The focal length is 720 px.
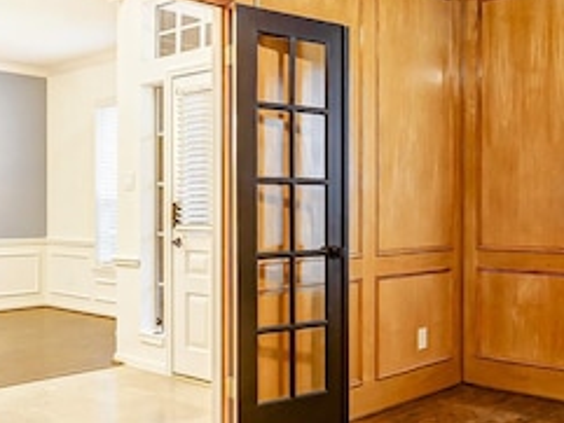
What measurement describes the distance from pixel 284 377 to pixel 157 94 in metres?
2.95

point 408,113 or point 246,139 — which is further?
point 408,113

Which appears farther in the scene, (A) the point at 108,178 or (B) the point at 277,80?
(A) the point at 108,178

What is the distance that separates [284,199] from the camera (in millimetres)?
3767

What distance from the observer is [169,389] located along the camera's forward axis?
513 centimetres

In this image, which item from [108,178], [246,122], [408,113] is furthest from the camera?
[108,178]

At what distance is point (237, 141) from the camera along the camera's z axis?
350cm

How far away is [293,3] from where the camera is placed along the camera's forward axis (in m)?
3.85

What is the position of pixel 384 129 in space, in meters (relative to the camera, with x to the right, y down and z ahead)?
(0.65, -0.50, 4.38)

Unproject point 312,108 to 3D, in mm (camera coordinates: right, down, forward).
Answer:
(176, -538, 3790)

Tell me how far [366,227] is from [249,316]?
105cm

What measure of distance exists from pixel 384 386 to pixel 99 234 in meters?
5.09

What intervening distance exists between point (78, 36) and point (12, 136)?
2003 millimetres

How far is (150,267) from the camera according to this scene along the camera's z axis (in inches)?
235

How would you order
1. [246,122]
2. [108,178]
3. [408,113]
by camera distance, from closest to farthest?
1. [246,122]
2. [408,113]
3. [108,178]

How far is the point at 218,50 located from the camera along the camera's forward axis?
3.61 metres

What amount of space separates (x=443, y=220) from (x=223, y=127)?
6.16ft

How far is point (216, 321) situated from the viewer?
3.60m

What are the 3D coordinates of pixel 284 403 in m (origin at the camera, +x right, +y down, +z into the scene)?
(0.03, 0.97, 3.67)

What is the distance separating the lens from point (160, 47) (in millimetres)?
5704

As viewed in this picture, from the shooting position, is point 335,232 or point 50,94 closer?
point 335,232

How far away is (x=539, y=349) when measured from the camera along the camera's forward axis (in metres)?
4.51

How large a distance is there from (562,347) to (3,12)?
562 cm
